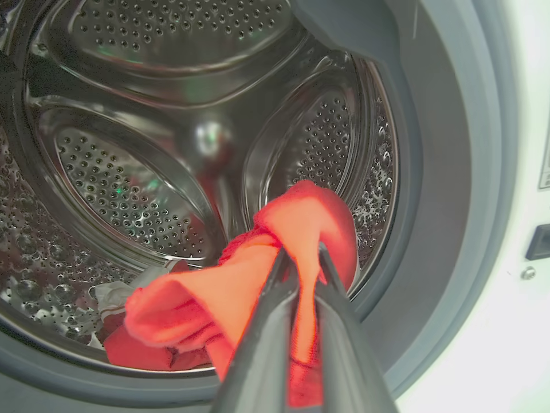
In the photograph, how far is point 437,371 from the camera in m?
0.157

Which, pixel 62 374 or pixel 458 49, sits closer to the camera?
pixel 458 49

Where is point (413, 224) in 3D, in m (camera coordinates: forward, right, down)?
(0.125, 0.066, 0.009)

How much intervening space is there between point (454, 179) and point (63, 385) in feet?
0.837

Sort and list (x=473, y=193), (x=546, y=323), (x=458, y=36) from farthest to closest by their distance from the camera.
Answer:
(x=546, y=323) → (x=473, y=193) → (x=458, y=36)

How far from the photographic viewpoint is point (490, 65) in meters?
0.085

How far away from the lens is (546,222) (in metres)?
0.120

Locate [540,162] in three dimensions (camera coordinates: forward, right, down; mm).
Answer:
(107, 116, -20)

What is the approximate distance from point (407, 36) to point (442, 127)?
0.033 metres

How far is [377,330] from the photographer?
0.478 ft

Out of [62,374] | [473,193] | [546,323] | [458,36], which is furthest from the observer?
[62,374]

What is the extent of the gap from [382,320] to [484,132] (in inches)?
4.11

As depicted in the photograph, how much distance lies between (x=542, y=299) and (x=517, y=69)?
0.130 meters

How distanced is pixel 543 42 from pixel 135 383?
11.18 inches

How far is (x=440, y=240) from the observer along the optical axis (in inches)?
4.51

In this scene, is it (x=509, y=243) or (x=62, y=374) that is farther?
(x=62, y=374)

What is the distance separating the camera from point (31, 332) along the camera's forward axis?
0.673ft

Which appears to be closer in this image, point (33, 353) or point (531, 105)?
point (531, 105)

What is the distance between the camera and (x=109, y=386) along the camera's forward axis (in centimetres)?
18.9

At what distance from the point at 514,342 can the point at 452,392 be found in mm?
54

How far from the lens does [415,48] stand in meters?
0.088

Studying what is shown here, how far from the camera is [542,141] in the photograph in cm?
10.3

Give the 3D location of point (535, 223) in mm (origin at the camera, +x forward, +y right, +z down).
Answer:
(120, 129, 8)
